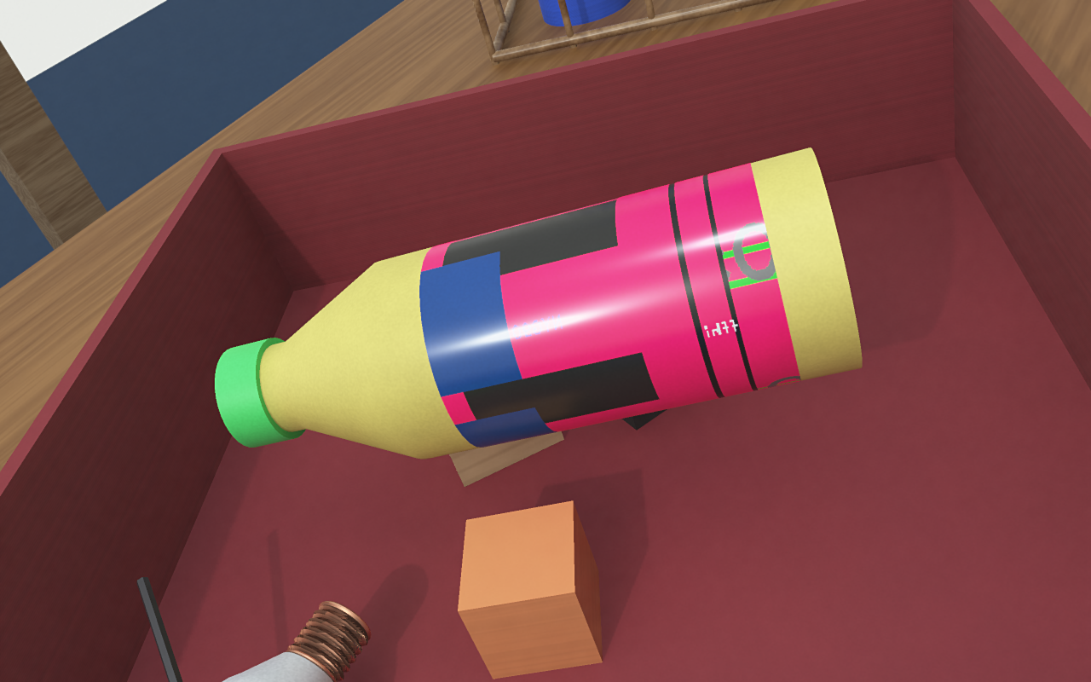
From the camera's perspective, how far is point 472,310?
24.3 cm

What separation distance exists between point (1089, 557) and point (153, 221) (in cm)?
49.4

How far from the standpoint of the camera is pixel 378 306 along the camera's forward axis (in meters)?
0.252

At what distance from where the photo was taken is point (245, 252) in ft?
1.350

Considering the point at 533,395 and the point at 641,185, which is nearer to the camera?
the point at 533,395

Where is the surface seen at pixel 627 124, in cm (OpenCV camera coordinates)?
(3.3, -8.6, 39.1)

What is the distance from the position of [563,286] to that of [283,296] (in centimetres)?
23.6

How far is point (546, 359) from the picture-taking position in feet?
0.785

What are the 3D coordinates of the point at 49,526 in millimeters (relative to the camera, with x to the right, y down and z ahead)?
(-138, 52, 274)

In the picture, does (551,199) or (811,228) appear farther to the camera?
(551,199)

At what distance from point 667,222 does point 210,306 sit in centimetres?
21.3

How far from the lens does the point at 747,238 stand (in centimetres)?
22.7

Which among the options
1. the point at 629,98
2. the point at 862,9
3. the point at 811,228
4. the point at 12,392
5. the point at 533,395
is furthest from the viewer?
the point at 12,392

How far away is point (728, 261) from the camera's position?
227mm

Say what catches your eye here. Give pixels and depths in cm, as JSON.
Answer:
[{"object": "bottle", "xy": [566, 320], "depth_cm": 23.7}]

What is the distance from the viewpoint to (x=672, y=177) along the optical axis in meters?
0.404

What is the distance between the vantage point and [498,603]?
241 millimetres

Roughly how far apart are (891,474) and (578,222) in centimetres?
11.6
